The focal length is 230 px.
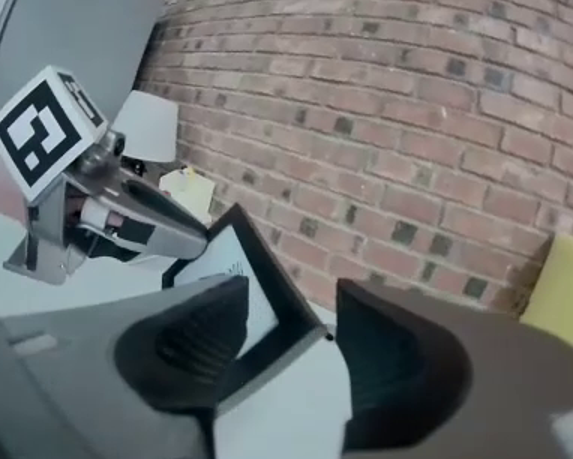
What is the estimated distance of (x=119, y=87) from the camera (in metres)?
0.614

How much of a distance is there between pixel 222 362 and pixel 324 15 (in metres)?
0.636

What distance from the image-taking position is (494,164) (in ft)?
1.053

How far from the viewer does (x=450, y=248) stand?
1.286 feet

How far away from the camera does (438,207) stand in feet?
1.268

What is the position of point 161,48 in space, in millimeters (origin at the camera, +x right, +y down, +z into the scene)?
(-517, -684, 648)

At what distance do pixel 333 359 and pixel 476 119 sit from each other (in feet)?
1.684

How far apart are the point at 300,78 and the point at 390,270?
0.471 metres

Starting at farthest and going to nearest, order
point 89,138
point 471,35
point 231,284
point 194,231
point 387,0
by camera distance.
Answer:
point 387,0, point 471,35, point 194,231, point 89,138, point 231,284

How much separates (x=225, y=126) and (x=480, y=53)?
2.083ft

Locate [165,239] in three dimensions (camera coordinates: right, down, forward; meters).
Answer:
(-0.091, 0.010, 0.166)

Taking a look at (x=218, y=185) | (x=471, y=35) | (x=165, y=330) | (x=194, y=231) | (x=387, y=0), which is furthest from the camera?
(x=218, y=185)

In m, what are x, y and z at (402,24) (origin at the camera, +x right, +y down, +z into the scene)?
(0.252, -0.417, 0.318)

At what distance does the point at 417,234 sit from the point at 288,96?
0.415 m

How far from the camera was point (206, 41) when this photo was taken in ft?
1.786

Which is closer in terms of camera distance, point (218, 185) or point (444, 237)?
point (444, 237)

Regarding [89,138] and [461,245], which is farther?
[461,245]

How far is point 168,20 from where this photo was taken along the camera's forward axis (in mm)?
612

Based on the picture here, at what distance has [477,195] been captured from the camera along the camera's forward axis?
1.143 feet

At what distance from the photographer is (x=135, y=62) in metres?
0.606

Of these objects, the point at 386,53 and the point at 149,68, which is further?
the point at 149,68

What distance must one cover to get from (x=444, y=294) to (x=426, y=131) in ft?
1.079

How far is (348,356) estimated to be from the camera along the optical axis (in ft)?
0.325
